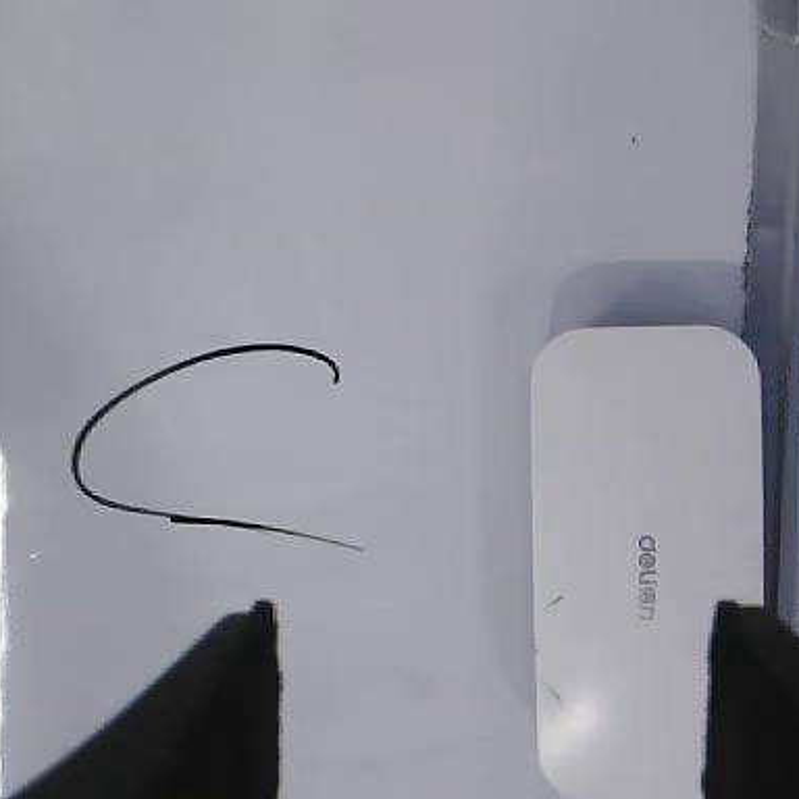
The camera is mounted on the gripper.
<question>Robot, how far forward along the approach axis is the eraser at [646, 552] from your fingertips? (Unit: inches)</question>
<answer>Something like 5.4 inches.</answer>
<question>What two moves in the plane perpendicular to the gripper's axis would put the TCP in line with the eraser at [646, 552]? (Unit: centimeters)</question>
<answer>Go 4.4 centimeters right and 6.1 centimeters down.</answer>
